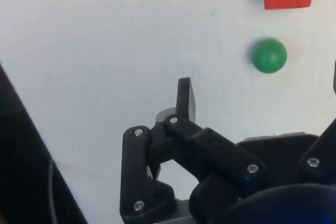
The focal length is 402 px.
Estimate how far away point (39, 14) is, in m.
0.51
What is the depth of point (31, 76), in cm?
57.6
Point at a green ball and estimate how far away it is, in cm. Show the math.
Pixel: (269, 56)
Endpoints: (255, 67), (280, 42)
Size in pixels = √((280 − 255)² + (67 − 42)²) = 35 px
True size ≈ 4.4 cm
Distance from the camera = focal length × true size ÷ size in pixels = 402 × 4.4 ÷ 35 = 50.5 cm
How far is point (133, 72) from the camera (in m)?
0.57
